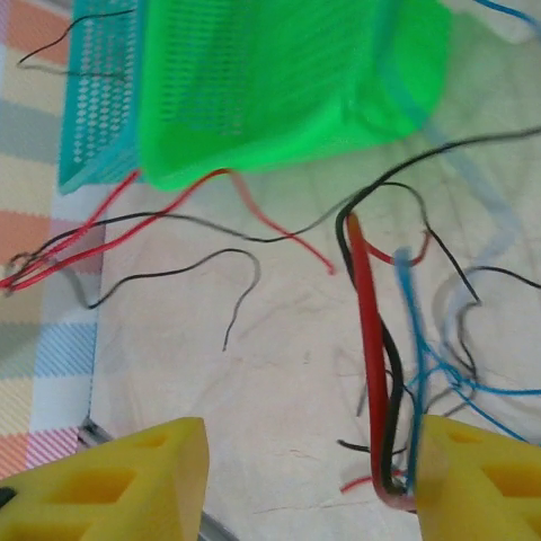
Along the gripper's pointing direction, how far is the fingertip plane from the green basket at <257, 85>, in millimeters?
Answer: 366
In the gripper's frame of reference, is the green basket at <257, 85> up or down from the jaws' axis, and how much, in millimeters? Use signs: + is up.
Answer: 48
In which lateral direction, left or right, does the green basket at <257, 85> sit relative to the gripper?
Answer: left
